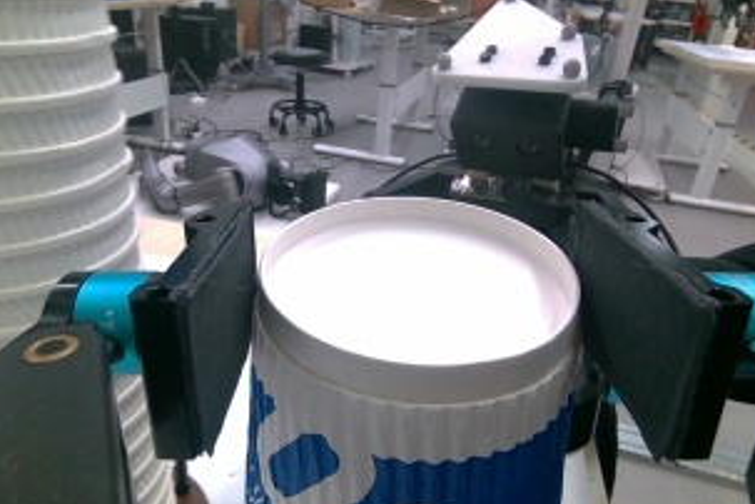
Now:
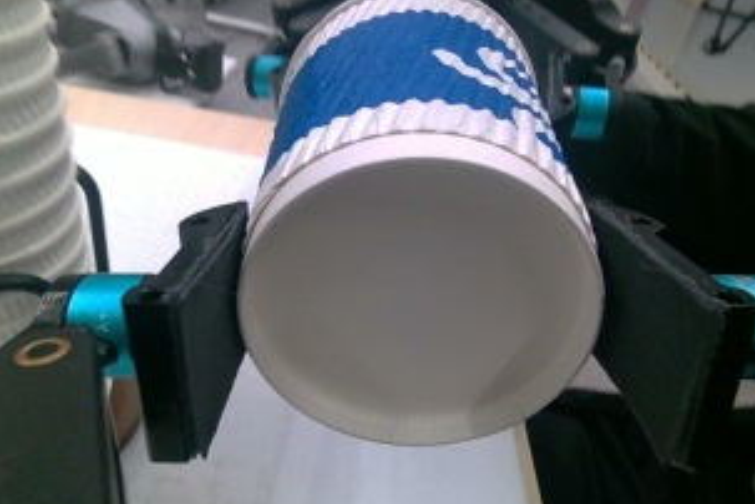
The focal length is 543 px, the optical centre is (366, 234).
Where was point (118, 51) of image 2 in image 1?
[234, 182]
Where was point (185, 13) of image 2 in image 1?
[295, 145]
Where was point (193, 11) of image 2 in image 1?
[302, 142]
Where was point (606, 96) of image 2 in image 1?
hidden
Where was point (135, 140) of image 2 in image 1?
hidden
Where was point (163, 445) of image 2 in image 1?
on the gripper
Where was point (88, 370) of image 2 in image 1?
on the gripper
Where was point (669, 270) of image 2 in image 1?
on the gripper
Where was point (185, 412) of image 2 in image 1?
on the gripper
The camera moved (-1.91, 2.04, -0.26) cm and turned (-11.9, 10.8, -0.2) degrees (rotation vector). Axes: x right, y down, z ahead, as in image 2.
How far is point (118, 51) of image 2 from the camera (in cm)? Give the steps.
In image 1: (234, 182)
Lens distortion: small
With the camera's turn undone = (234, 182) rotated by (11.9, -10.8, 0.2) degrees = (110, 55)
Shift in x = 110 - 118 = -8 px, too small to triangulate
Depth: about 182.4 cm
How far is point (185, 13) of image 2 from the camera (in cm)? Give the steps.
In image 1: (295, 145)
Lens distortion: small
With the camera's turn undone = (295, 145) rotated by (11.9, -10.8, 0.2) degrees = (179, 15)
Shift in x = 179 - 185 = -6 px, too small to triangulate
Depth: about 271.9 cm
